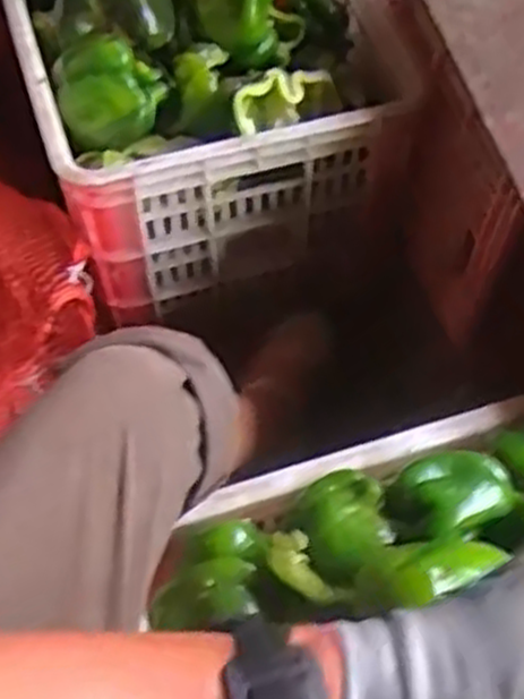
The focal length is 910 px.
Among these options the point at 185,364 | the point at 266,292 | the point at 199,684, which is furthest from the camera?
the point at 266,292

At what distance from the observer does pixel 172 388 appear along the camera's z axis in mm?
535

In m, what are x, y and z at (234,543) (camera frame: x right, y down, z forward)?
(-0.017, 0.125, 0.589)

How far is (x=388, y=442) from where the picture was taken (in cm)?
63.2

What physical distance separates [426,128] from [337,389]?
13.02 inches

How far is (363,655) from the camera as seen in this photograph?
13.81 inches

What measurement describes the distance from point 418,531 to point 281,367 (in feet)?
1.617

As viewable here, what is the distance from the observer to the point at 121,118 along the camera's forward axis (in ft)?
2.882

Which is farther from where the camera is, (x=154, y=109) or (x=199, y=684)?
(x=154, y=109)

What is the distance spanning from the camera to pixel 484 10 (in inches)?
30.69

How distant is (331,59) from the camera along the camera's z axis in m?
0.944

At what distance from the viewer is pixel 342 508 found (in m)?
0.581

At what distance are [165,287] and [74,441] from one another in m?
0.480

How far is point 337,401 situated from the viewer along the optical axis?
3.470ft

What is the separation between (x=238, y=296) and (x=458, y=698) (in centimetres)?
66.1

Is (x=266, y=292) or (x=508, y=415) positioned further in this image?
(x=266, y=292)

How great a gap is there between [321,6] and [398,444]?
59.2cm

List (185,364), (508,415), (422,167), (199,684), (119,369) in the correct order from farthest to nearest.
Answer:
(422,167)
(508,415)
(185,364)
(119,369)
(199,684)

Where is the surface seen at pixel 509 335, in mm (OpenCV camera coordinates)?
(270, -15, 986)

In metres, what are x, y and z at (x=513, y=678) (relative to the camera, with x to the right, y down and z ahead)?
(0.095, 0.124, 0.344)

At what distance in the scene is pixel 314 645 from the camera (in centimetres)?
36.0

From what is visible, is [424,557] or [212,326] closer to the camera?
[424,557]

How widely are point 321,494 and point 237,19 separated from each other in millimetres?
514
